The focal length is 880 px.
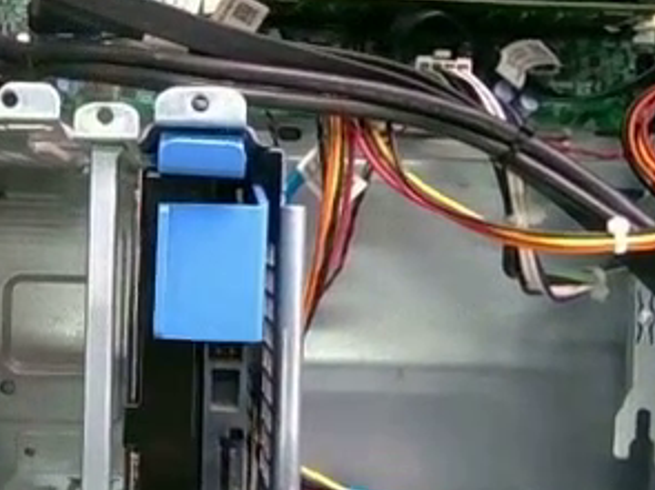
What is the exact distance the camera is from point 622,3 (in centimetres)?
31.4

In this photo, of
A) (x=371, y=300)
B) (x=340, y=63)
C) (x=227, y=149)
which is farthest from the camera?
(x=371, y=300)

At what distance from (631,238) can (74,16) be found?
16.2cm

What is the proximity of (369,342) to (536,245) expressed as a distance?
0.105 meters

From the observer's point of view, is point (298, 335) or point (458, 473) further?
point (458, 473)

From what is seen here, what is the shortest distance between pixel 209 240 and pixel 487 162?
191mm

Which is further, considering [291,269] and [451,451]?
[451,451]

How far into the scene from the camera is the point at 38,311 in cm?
30.8

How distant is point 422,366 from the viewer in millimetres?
337

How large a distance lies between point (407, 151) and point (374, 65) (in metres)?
0.085

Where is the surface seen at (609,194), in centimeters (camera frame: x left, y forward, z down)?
(-7.5, 25.1, -1.4)

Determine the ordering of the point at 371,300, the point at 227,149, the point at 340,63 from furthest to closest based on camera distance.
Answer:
the point at 371,300 → the point at 340,63 → the point at 227,149

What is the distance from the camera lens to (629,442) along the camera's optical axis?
0.944 feet

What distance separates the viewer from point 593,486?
13.74 inches

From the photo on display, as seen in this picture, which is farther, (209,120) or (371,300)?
(371,300)

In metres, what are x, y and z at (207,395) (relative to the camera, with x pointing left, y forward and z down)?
(0.024, 0.171, 0.029)

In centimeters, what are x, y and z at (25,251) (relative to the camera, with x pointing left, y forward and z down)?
(10.9, 30.7, 0.3)

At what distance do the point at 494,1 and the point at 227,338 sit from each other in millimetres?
164

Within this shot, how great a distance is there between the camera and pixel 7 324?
30.6 cm

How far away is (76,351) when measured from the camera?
311 millimetres

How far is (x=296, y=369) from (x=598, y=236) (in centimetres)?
10.0

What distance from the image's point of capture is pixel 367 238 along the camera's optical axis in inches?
13.05

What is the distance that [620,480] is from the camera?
13.79 inches
